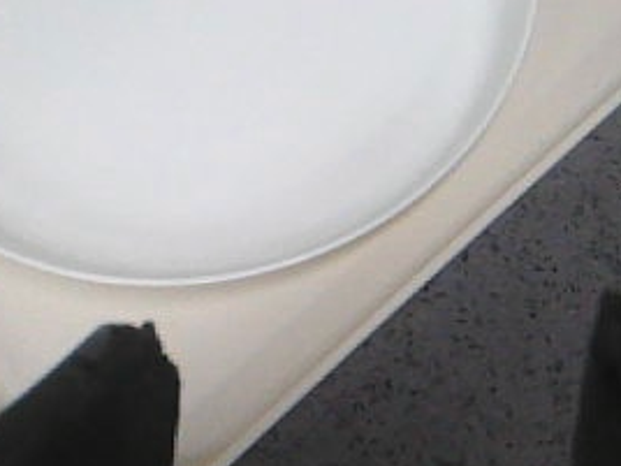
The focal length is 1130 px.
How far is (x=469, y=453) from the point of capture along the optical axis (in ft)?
0.876

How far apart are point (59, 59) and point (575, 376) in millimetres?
158

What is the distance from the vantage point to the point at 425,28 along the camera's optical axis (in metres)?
0.304

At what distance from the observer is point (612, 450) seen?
0.357 ft

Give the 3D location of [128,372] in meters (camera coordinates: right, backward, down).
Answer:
(-0.017, -0.110, 0.013)

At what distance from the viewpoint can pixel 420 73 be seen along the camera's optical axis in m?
0.300

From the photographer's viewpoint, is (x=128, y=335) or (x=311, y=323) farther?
(x=311, y=323)

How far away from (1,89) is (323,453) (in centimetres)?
12.9

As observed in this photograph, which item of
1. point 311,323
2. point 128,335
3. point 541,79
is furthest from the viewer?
point 541,79

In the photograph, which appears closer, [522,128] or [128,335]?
[128,335]

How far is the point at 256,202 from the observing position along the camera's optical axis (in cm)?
28.9

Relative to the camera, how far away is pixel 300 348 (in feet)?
0.905

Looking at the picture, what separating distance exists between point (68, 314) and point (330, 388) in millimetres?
66

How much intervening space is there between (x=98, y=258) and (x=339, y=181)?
62 mm

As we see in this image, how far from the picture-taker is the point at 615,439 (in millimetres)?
108

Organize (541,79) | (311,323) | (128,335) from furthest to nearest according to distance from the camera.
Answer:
(541,79), (311,323), (128,335)

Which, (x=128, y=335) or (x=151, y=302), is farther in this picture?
(x=151, y=302)

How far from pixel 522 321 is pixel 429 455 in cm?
4.0

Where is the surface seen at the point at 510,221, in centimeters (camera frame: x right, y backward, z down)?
(5.1, -28.7, -0.3)

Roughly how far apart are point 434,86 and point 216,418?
101mm

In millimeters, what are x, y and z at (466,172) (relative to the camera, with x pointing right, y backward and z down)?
(40, -290, -15)

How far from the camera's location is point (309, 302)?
0.280 metres

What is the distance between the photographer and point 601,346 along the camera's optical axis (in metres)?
0.112
